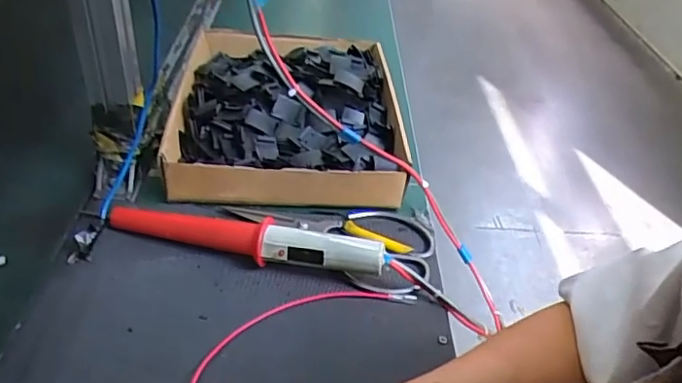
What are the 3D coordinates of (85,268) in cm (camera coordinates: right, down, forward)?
(-22.2, 6.7, 49.9)

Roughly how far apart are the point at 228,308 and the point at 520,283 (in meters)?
1.24

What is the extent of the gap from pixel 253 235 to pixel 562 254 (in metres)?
1.38

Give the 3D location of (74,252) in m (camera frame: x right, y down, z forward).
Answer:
(-0.233, 0.053, 0.504)

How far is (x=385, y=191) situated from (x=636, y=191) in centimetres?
178.6

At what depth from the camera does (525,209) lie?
71.08 inches

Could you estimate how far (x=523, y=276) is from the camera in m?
1.60

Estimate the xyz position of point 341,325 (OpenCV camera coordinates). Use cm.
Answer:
(0.0, 11.0, 47.5)

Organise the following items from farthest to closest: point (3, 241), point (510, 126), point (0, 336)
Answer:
point (510, 126) > point (3, 241) > point (0, 336)

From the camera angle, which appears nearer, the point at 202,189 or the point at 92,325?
the point at 92,325

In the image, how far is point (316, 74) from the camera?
0.70 m

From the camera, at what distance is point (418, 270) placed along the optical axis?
51.7cm

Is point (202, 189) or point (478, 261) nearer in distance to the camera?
point (202, 189)

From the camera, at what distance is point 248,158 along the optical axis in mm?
596

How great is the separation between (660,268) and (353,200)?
0.33 metres

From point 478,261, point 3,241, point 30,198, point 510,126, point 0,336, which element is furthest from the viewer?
point 510,126

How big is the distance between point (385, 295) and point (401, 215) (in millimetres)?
111

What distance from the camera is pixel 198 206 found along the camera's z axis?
0.57 meters

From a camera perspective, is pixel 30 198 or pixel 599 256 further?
pixel 599 256

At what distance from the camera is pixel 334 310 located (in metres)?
0.49

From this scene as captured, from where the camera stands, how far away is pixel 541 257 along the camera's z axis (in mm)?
1667

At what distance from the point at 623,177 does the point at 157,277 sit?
2.07 metres

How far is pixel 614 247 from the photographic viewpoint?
1.72 m
